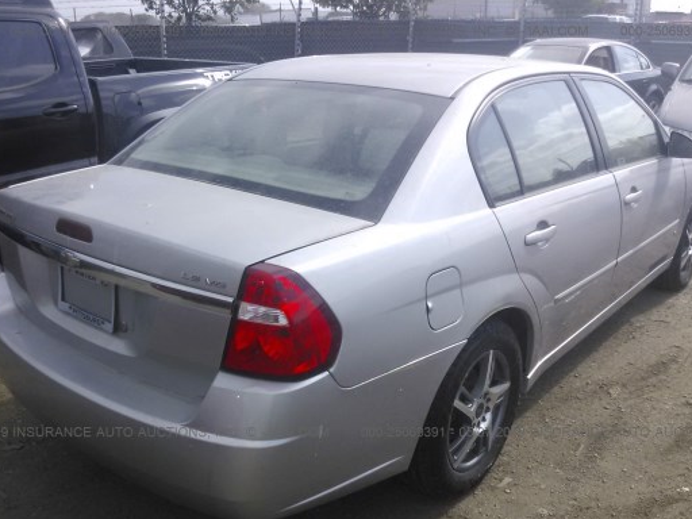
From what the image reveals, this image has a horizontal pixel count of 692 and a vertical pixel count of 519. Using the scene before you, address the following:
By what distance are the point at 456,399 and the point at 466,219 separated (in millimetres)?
658

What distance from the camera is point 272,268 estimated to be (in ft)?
7.01

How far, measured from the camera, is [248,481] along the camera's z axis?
6.98ft

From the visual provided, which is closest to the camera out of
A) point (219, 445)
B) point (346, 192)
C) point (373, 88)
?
point (219, 445)

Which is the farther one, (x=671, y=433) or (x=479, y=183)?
(x=671, y=433)

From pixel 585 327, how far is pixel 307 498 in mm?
2026

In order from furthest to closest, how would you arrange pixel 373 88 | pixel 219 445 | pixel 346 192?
1. pixel 373 88
2. pixel 346 192
3. pixel 219 445

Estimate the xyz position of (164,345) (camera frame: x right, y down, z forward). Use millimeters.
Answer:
(-557, 263, 2300)

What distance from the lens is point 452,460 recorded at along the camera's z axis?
111 inches

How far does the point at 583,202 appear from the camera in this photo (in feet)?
11.3

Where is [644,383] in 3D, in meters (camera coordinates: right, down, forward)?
(1.58, 0.66, 3.95)

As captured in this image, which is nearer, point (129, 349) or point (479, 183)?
point (129, 349)

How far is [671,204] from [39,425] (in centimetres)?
371

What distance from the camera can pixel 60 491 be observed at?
2934mm

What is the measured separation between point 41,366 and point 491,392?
5.53 feet

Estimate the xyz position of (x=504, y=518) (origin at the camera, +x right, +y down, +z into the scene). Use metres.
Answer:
(0.60, 0.99, 2.84)

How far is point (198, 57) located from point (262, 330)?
36.0 feet

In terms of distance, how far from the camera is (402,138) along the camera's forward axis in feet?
9.18

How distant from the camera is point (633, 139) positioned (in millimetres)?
4195

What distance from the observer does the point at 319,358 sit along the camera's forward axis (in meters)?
2.17

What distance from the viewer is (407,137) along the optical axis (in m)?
2.80

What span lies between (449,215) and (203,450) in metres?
1.17

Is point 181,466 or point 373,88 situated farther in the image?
point 373,88
